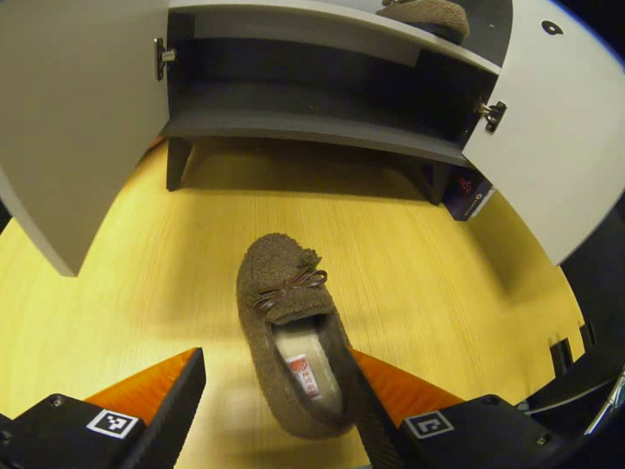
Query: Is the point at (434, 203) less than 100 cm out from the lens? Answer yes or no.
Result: Yes.
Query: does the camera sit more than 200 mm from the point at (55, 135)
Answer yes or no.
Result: No.
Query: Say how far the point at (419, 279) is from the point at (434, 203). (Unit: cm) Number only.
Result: 19.6
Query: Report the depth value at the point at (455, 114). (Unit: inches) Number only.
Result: 15.5
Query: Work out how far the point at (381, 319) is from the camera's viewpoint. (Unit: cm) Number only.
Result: 29.6
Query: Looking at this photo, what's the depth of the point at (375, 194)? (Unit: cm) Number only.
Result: 45.4
